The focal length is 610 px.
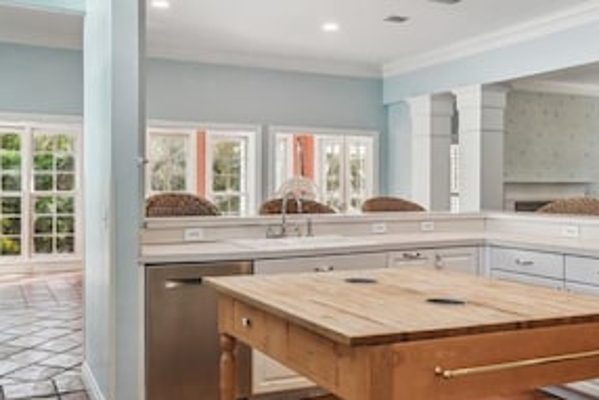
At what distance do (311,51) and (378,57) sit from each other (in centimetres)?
90

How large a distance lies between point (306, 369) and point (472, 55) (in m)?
5.54

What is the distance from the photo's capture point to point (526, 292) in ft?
6.85

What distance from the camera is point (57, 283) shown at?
647 cm

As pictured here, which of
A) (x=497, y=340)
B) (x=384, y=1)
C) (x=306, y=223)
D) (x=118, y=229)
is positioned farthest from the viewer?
(x=384, y=1)

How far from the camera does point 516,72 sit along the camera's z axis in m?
6.07

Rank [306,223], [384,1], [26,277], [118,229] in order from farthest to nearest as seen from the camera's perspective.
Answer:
[26,277] > [384,1] > [306,223] > [118,229]

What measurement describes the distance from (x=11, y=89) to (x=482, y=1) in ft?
15.8

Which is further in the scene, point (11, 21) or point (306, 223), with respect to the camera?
point (11, 21)

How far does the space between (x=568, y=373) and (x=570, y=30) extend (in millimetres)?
4567

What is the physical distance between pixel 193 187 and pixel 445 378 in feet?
19.9

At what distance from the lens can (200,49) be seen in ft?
22.9

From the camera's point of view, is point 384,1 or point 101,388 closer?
point 101,388

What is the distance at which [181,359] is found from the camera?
3021 millimetres

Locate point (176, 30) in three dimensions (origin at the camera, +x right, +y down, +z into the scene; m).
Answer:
(-1.30, -1.78, 6.19)

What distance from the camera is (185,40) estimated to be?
6654mm

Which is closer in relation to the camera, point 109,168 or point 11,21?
point 109,168

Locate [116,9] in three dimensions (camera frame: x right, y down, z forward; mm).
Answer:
(-879, -910, 2787)

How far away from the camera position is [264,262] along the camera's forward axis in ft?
10.3

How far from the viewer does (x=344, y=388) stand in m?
1.59

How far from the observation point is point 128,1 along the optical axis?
282 centimetres

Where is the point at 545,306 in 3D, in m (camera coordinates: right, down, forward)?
(0.71, 0.31, 1.85)

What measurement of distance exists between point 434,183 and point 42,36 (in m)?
4.72
